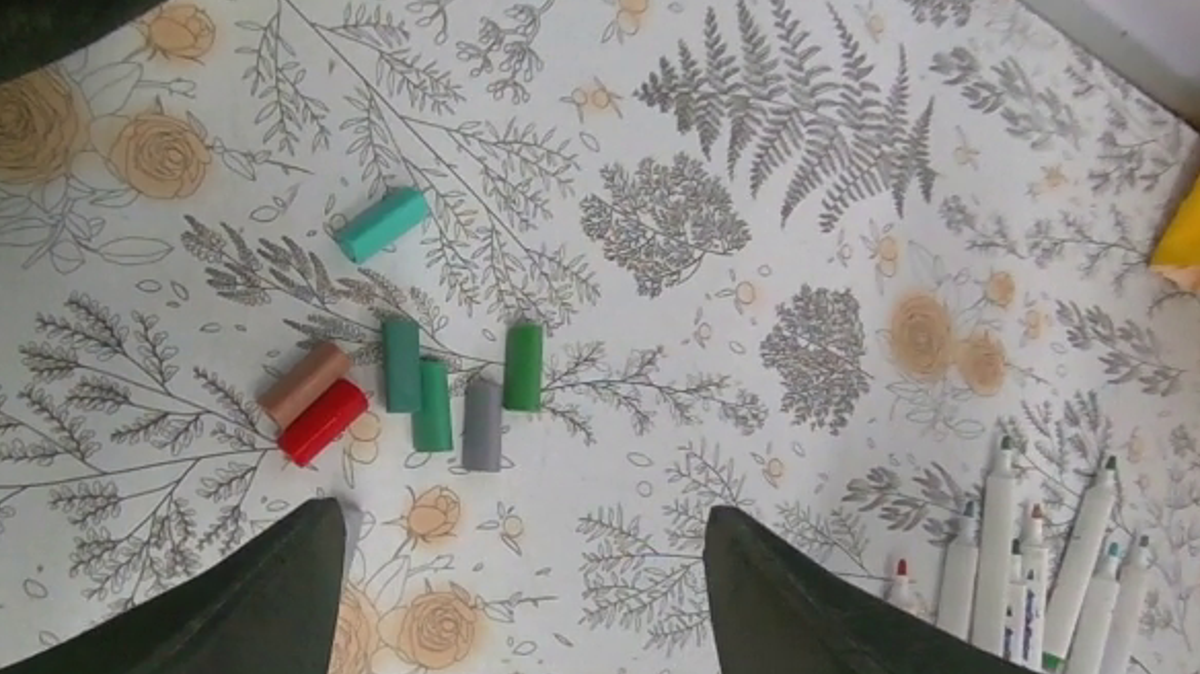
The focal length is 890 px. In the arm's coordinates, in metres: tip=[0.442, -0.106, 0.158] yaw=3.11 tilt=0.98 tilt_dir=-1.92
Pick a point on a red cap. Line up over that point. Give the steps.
Red cap: pixel (342, 403)
Where the gripper would land: (337, 485)
Error right in the picture: about -0.001 m
Error up in the picture: about 0.027 m
Picture right, in the arm's axes = (cos(yaw), sin(yaw)) = (cos(3.11), sin(3.11)) = (-1.000, 0.032)
Picture up, in the arm's axes = (-sin(yaw), cos(yaw)) = (-0.032, -1.000)
Move = error right * picture right + error up * picture up = -0.001 * (-1.000, 0.032) + 0.027 * (-0.032, -1.000) = (0.000, -0.027) m
New position = tip + move = (0.442, -0.106) + (0.000, -0.027) = (0.442, -0.133) m
Distance to move = sqrt(0.000^2 + (-0.027)^2) = 0.027 m
Lined up to begin with (within 0.02 m)? 0.027 >= 0.02, so no
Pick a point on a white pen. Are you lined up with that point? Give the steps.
White pen: pixel (1104, 492)
Where the gripper would land: (337, 485)
Error right in the picture: about 0.375 m
Error up in the picture: about -0.009 m
Picture right, in the arm's axes = (cos(yaw), sin(yaw)) = (cos(3.11), sin(3.11)) = (-1.000, 0.032)
Picture up, in the arm's axes = (-sin(yaw), cos(yaw)) = (-0.032, -1.000)
Move = error right * picture right + error up * picture up = 0.375 * (-1.000, 0.032) + (-0.009) * (-0.032, -1.000) = (-0.375, 0.021) m
New position = tip + move = (0.442, -0.106) + (-0.375, 0.021) = (0.067, -0.085) m
Distance to move = sqrt((-0.375)^2 + 0.021^2) = 0.376 m
Lined up (within 0.02 m)? 0.376 >= 0.02, so no
